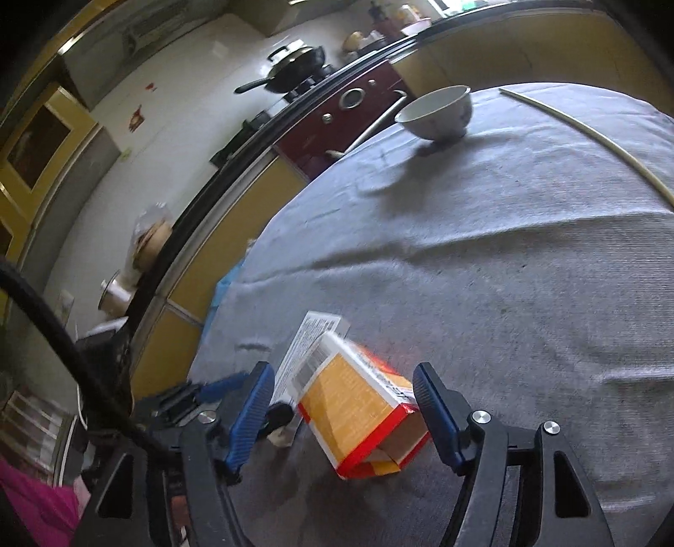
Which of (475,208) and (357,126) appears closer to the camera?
(475,208)

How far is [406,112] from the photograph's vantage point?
295 mm

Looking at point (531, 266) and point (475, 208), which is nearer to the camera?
point (531, 266)

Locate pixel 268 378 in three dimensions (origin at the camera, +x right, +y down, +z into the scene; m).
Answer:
(-0.031, 0.035, 0.105)

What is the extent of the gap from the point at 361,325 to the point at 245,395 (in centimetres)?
13.0

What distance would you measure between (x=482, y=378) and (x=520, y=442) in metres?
0.062

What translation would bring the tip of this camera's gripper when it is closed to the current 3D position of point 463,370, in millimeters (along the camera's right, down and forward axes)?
(69, 6, 3)

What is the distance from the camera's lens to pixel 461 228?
0.620ft

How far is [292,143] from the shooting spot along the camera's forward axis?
1.751 ft

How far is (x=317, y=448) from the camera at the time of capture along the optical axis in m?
0.164

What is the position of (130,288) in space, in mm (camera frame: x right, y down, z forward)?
(-743, -31, 694)

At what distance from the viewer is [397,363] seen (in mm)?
165

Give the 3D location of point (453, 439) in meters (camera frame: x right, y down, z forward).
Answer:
(0.035, 0.045, 0.066)

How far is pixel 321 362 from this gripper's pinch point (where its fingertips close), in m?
0.016

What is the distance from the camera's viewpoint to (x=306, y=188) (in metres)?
0.543

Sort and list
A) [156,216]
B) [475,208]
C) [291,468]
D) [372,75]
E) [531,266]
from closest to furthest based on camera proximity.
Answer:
[531,266]
[291,468]
[475,208]
[372,75]
[156,216]

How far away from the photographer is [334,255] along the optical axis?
295 millimetres

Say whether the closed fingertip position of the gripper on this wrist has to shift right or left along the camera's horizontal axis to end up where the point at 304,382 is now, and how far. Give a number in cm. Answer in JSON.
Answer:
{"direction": "left", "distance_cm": 2.1}

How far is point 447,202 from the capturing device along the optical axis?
0.714 ft

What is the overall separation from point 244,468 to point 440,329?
0.705 feet

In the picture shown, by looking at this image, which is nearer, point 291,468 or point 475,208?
point 291,468

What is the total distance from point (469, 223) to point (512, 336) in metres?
0.105

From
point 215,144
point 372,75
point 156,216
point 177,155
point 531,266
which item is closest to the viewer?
point 531,266

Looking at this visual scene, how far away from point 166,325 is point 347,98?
74.8 cm

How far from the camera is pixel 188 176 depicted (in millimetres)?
854

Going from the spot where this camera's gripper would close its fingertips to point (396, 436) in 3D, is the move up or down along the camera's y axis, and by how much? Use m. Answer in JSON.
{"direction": "down", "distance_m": 0.036}

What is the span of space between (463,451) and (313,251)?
303mm
